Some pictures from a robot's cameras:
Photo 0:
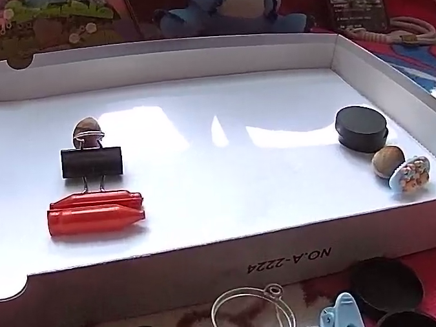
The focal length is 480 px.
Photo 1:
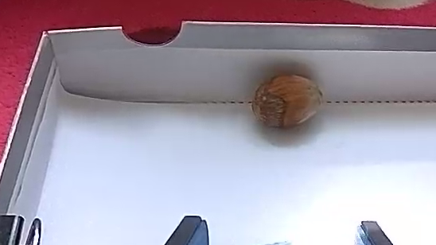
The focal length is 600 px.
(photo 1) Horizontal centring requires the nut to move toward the left.
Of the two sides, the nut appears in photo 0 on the left.
